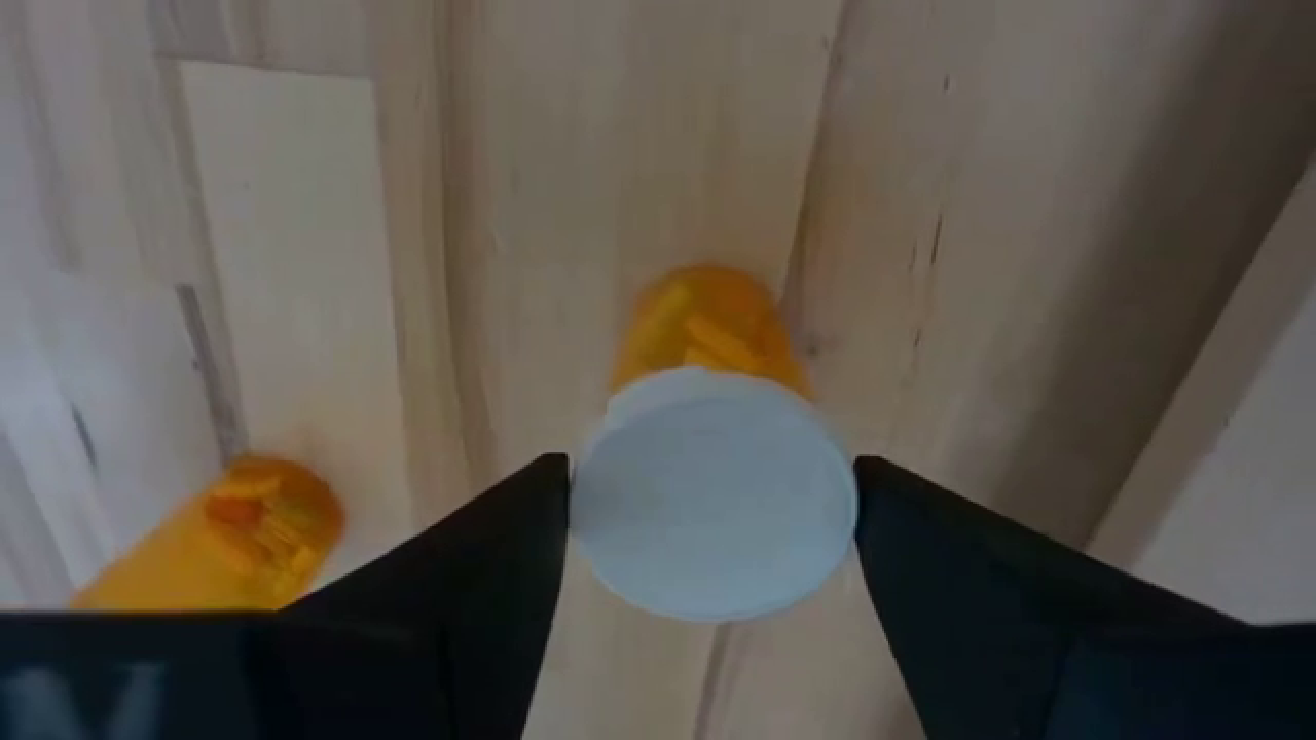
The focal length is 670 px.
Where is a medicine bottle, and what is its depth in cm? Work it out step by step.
Position in the image: (710, 490)
Edges: (575, 512), (809, 401)
Span in the image = √((809 - 575)² + (512 - 401)²) = 259 px
Physical span ≈ 3.9 cm
Distance = focal length · physical span / span in the image = 670 · 3.9 / 259 = 10.1 cm
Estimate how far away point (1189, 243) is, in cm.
14.7
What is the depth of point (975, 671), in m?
0.07
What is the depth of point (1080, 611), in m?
0.06
